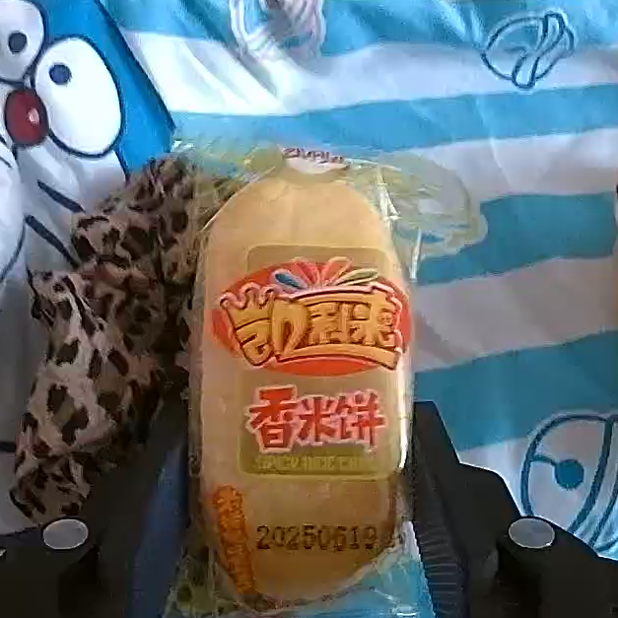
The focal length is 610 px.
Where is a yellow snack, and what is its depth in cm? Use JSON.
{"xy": [301, 391], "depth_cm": 10.4}
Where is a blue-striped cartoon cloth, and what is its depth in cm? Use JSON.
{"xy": [524, 53], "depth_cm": 18.7}
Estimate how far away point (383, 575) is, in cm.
9.8
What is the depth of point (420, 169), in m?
0.18
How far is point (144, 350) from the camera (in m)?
0.12
